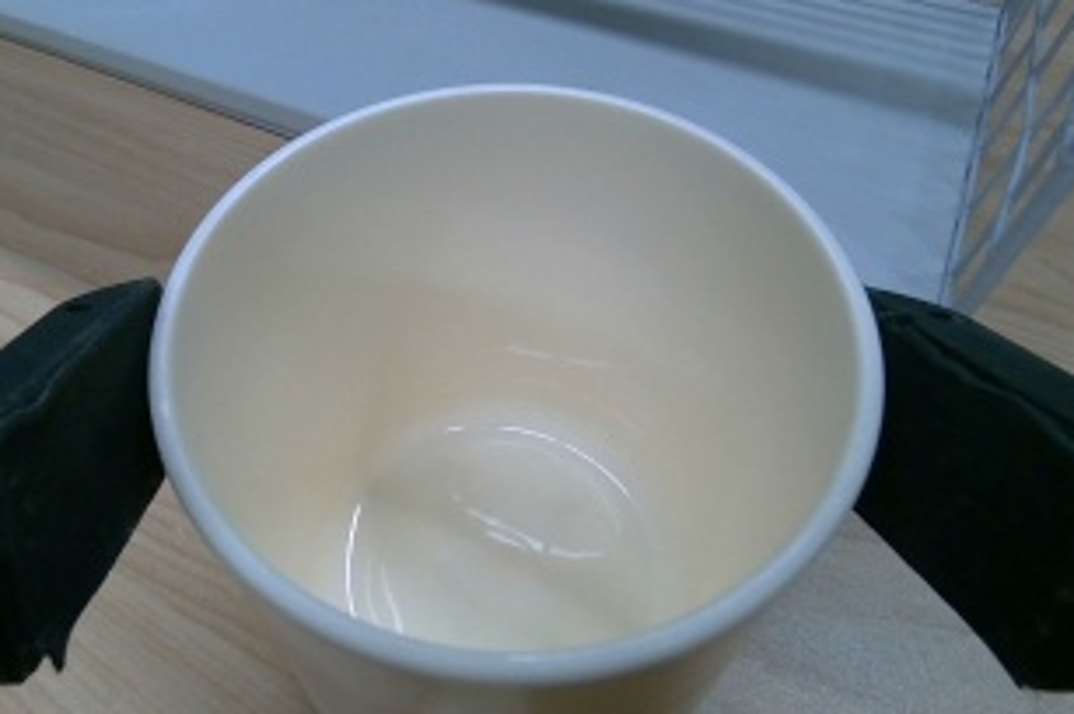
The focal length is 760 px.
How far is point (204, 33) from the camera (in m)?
0.266
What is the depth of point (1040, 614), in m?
0.066
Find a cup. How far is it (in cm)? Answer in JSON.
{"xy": [519, 355], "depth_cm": 14.1}
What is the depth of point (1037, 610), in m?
0.067
